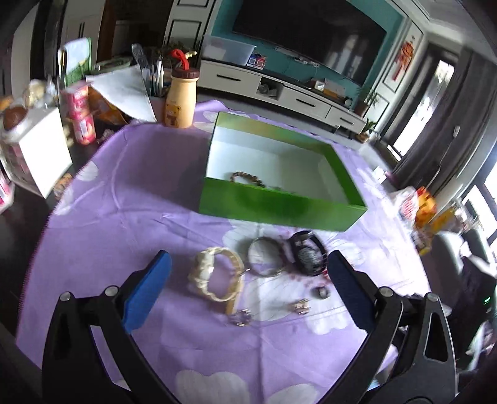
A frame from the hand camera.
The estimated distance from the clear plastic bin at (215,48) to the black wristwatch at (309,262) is 73.0 in.
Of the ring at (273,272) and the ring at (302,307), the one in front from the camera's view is the ring at (302,307).
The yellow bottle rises 5.1 in from the table.
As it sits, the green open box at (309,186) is 2.9 in tall.
